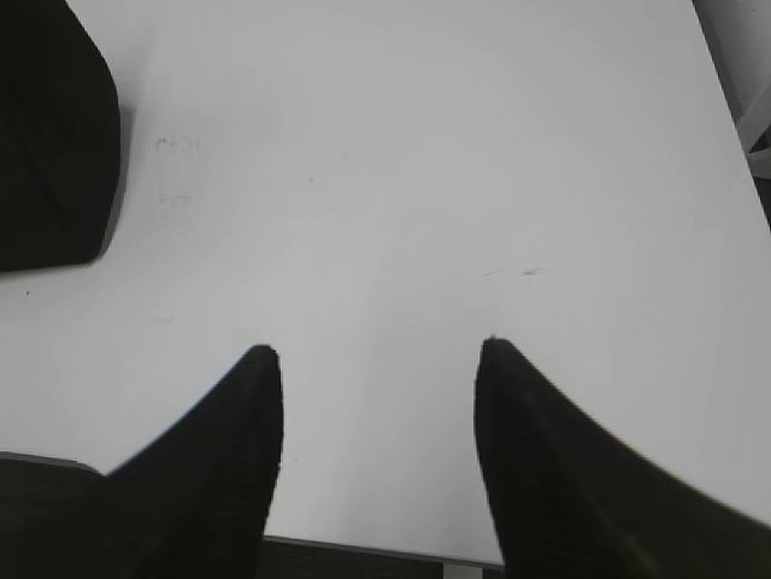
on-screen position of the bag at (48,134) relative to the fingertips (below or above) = above
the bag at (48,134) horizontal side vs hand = left
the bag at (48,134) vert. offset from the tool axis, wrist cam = 0.006 metres up
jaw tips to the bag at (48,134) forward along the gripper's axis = 0.222 metres
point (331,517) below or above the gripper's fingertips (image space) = below
